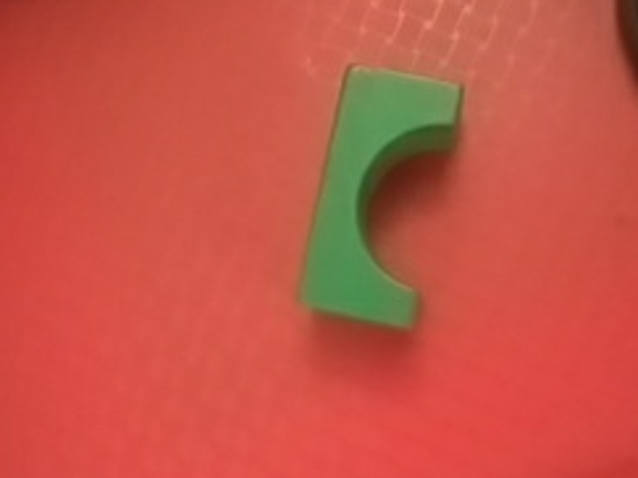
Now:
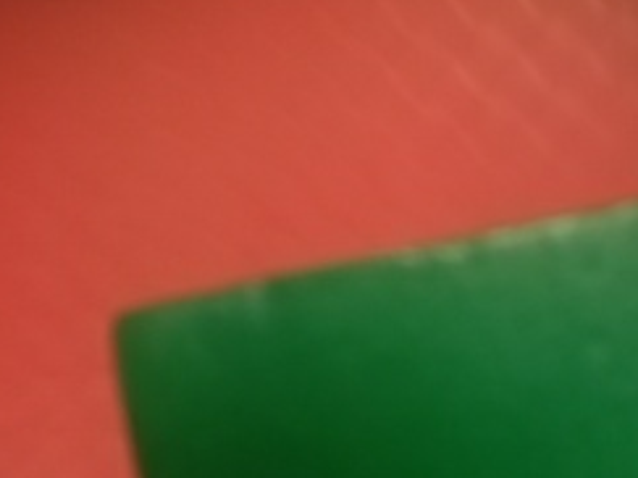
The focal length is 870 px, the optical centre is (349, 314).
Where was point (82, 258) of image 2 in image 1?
[115, 120]
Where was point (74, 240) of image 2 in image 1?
[109, 110]
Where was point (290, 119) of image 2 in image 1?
[216, 13]
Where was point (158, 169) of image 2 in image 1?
[149, 59]
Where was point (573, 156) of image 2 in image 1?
out of view
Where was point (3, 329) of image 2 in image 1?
[76, 172]
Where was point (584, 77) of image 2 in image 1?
out of view
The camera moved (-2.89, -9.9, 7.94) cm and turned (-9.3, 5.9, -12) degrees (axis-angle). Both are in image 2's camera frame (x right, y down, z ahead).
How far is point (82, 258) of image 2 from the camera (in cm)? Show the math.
Match in image 1: (115, 120)
Lens distortion: small
With the camera's turn undone = (115, 120) rotated by (9.3, -5.9, 12) degrees = (66, -103)
Disparity in y = -103 − 258 = -361 px
Pixels from centre = -103 − 314 = -417 px
Depth = (focal length × move down − pixels from centre × move ahead) ÷ disparity = (870 × (-9.9) − (-417) × 7.94) ÷ (-361) = (-8613 − (-3310.98)) ÷ (-361) = -5302.02 ÷ (-361) = 14.7 cm
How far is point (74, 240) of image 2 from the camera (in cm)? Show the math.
Match in image 1: (109, 110)
Lens distortion: small
With the camera's turn undone = (109, 110) rotated by (9.3, -5.9, 12) degrees = (61, -116)
Disparity in y = -116 − 240 = -356 px
Pixels from centre = -116 − 314 = -430 px
Depth = (focal length × move down − pixels from centre × move ahead) ÷ disparity = (870 × (-9.9) − (-430) × 7.94) ÷ (-356) = (-8613 − (-3414.2)) ÷ (-356) = -5198.8 ÷ (-356) = 14.6 cm
